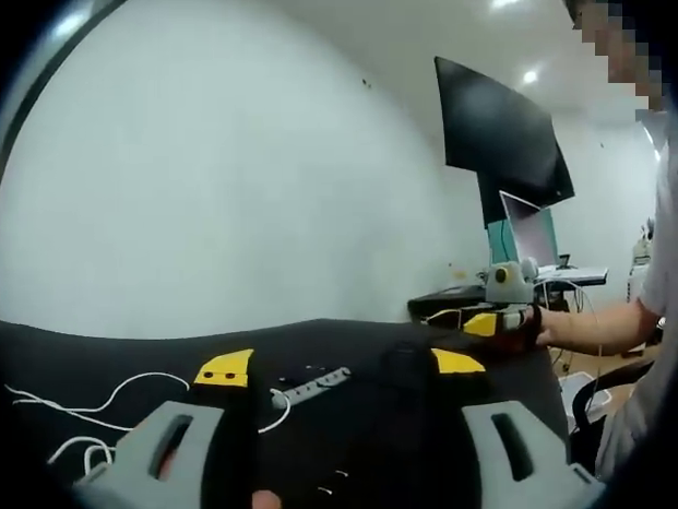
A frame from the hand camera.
Depth order question: does the power strip at (312, 386) come after point (320, 294) going away from the camera?
Answer: nope
Find the distance between point (162, 209) and the camera.
Answer: around 458 mm
How far off is point (323, 247) from whoever took this picture?
Answer: around 876 mm
what is distance between the power strip at (312, 386) and point (367, 110)
Answer: around 1490 mm
How far apart are point (412, 330) and point (359, 66) in real space, point to point?
Answer: around 1781 mm
I need to know which of point (412, 330) and point (359, 66) is farther from the camera.
Answer: point (359, 66)
Say how far point (323, 247) is from point (162, 209).
Answer: around 583 mm
